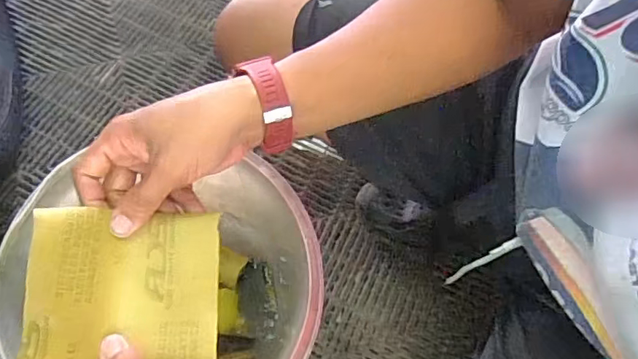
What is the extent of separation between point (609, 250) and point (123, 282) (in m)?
0.322

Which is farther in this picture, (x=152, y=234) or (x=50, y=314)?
(x=152, y=234)

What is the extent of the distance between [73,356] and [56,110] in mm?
634

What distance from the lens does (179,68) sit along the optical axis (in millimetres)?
889

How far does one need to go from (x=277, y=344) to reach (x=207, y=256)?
294 mm

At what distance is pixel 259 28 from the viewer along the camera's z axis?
51.1 cm

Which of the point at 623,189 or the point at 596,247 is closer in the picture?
the point at 623,189

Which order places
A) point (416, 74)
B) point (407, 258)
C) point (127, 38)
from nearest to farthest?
point (416, 74) < point (407, 258) < point (127, 38)

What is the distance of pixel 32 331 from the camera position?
0.286 m

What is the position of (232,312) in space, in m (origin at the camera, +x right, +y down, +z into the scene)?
(-0.111, 0.166, 0.625)

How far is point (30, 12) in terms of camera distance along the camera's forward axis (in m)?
0.874

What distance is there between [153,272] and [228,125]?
12.1cm

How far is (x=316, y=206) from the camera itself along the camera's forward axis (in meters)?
0.825

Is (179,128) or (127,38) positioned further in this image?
(127,38)

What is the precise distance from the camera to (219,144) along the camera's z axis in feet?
1.130

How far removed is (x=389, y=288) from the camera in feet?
2.605

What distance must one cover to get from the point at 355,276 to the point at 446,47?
48.2 centimetres

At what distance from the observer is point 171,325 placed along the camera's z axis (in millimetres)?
341

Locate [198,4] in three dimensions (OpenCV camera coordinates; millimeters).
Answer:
(-248, -360, 962)

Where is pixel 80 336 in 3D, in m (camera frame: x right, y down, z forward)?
(-0.158, 0.103, 0.315)

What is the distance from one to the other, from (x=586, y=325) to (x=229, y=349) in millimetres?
368

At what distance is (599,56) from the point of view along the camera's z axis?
30.1 cm

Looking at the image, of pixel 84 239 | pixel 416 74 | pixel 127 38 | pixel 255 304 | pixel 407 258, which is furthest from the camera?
pixel 127 38
